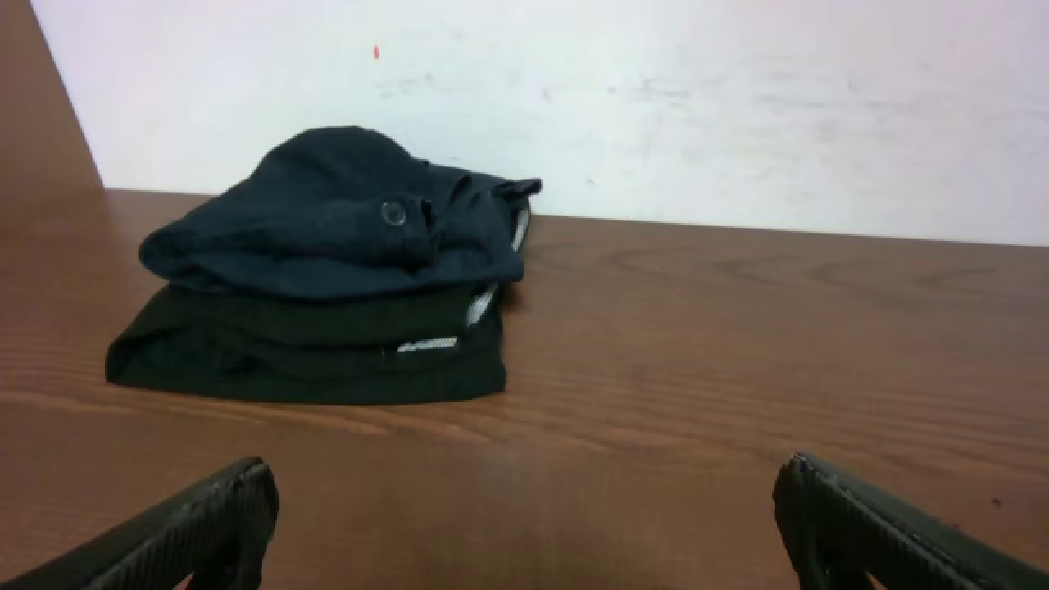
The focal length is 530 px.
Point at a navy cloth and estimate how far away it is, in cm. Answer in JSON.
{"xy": [351, 222], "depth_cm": 36.2}
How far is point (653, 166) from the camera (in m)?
0.58
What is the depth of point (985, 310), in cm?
47.7
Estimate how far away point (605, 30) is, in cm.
51.2
